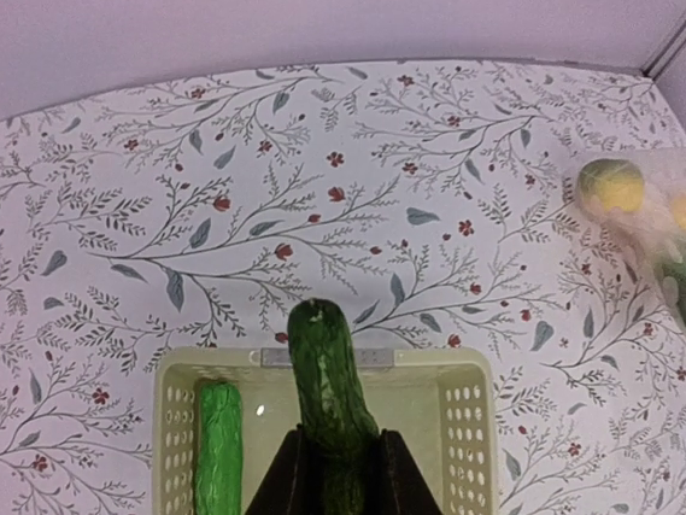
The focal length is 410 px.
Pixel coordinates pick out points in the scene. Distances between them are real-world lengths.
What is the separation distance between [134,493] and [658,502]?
49.9cm

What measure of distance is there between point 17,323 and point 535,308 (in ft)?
1.60

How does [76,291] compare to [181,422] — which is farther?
[76,291]

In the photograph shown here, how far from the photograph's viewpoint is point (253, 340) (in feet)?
1.05

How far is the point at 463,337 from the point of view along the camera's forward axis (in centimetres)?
34.0

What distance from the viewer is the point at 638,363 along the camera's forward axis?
34.5cm

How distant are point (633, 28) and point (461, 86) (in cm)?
35.8

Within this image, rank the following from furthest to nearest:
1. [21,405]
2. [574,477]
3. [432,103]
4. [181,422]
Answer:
[432,103] > [574,477] > [21,405] > [181,422]

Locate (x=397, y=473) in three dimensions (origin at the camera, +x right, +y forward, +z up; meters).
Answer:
(0.011, 0.073, -0.043)

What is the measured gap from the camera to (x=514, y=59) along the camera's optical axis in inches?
19.63

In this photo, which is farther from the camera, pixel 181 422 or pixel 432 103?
pixel 432 103

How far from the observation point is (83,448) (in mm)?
269

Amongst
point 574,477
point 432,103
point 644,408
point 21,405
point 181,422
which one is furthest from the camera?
point 432,103

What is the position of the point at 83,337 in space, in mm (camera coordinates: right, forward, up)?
(-223, 303, -71)

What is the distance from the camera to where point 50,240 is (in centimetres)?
32.9

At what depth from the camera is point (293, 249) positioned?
35.4cm

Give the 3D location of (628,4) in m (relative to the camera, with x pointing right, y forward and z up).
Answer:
(0.422, 0.422, 0.366)

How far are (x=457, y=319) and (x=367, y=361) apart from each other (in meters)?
0.14

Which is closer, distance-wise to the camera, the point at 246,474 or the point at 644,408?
the point at 246,474

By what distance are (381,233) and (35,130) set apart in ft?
1.35

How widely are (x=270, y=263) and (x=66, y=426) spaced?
23.1 centimetres

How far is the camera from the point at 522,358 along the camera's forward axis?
0.34 m

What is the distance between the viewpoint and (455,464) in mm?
275
